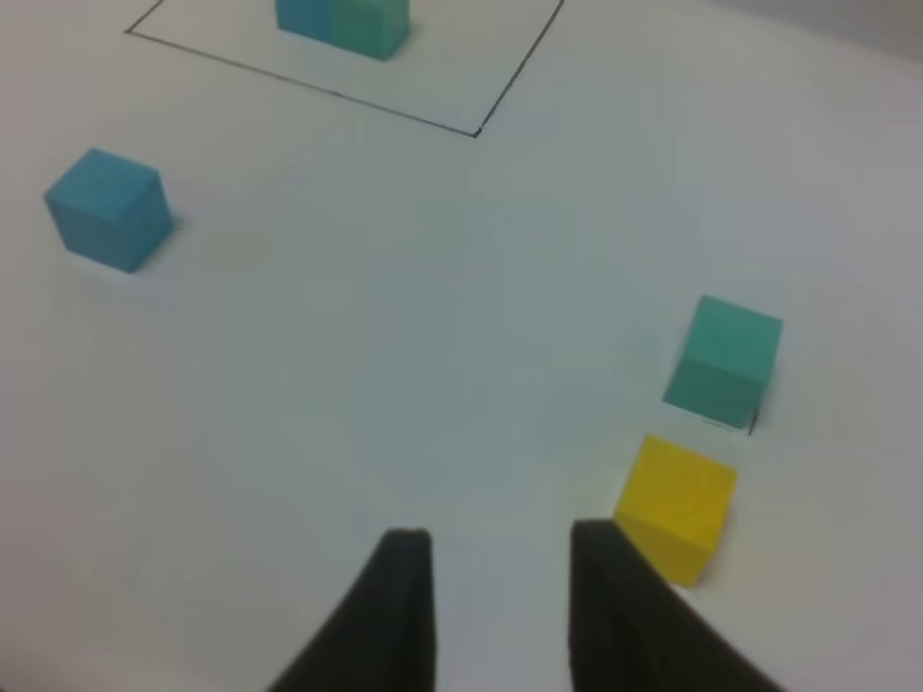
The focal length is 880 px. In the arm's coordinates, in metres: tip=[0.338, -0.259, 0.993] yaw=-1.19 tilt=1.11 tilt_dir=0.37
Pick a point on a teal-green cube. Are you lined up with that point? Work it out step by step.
Teal-green cube: at (729, 362)
Spot straight below the gripper: below the picture
Gap right in the picture ~ 0.134 m
Gap up in the picture ~ 0.203 m
Picture right, in the arm's axes = (cos(yaw), sin(yaw)) = (cos(-1.19), sin(-1.19)) = (0.372, -0.928)
Picture up, in the arm's axes = (-sin(yaw), cos(yaw)) = (0.928, 0.372)
Move = gap right * picture right + gap up * picture up = 0.134 * (0.372, -0.928) + 0.203 * (0.928, 0.372) = (0.238, -0.049) m
Target = tip + move = (0.338, -0.259) + (0.238, -0.049) = (0.576, -0.308) m
Distance to move = sqrt(0.238**2 + (-0.049)**2) = 0.243 m
Lined up (within 0.02 m)? 0.243 >= 0.02, so no
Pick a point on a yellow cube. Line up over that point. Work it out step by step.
Yellow cube: at (675, 505)
Spot straight below the gripper: below the picture
Gap right in the picture ~ 0.097 m
Gap up in the picture ~ 0.130 m
Picture right, in the arm's axes = (cos(yaw), sin(yaw)) = (cos(-1.19), sin(-1.19)) = (0.372, -0.928)
Picture up, in the arm's axes = (-sin(yaw), cos(yaw)) = (0.928, 0.372)
Move = gap right * picture right + gap up * picture up = 0.097 * (0.372, -0.928) + 0.130 * (0.928, 0.372) = (0.157, -0.042) m
Target = tip + move = (0.338, -0.259) + (0.157, -0.042) = (0.495, -0.301) m
Distance to move = sqrt(0.157**2 + (-0.042)**2) = 0.163 m
Lined up before the move (within 0.02 m)? 0.163 >= 0.02, so no
